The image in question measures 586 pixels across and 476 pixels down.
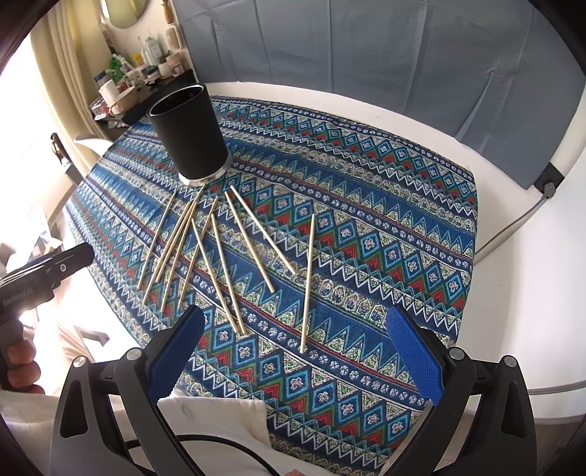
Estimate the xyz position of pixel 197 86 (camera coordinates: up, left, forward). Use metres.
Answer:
(0.272, 0.164, 0.296)

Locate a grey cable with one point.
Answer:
(513, 223)

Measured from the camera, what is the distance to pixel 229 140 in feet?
1.475

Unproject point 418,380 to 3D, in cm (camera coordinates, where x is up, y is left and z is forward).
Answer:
(-5.6, -5.2, 6.9)

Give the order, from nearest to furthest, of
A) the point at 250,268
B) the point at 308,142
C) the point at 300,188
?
the point at 250,268 < the point at 300,188 < the point at 308,142

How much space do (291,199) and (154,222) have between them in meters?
0.256

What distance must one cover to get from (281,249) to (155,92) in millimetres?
796

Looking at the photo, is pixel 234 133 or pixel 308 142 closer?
pixel 308 142

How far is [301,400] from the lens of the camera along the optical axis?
223mm

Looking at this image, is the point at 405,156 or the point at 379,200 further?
the point at 405,156

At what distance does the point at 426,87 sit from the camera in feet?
1.136

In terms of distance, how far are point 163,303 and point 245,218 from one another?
0.184 metres

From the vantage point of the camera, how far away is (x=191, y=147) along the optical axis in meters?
0.322

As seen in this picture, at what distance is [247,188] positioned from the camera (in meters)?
0.375

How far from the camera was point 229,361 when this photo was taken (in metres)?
0.250

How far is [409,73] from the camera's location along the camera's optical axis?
0.342m

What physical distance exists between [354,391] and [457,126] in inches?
22.66

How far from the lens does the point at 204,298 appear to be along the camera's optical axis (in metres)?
0.292
